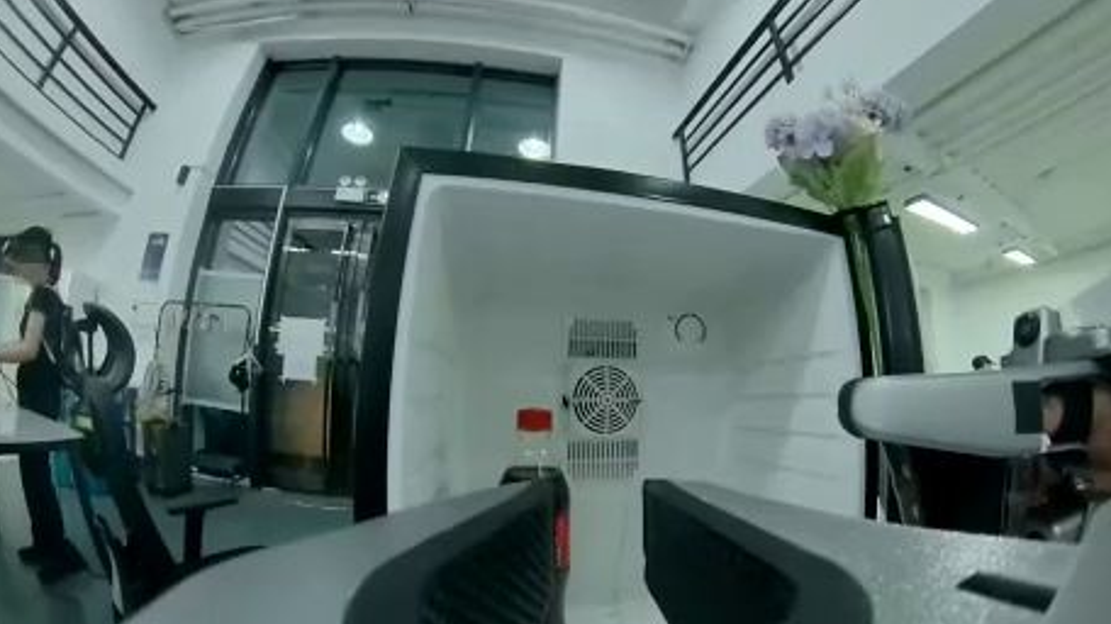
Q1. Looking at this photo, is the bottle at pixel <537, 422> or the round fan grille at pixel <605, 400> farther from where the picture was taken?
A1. The round fan grille.

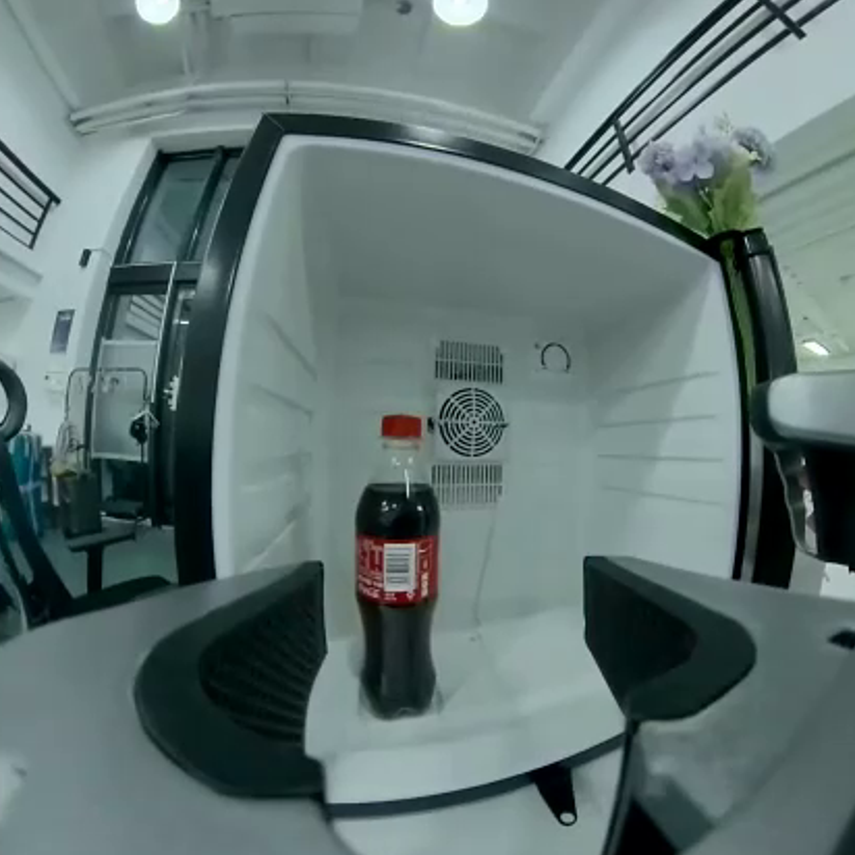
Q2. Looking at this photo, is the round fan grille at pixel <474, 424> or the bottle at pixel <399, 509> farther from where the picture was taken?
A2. The round fan grille.

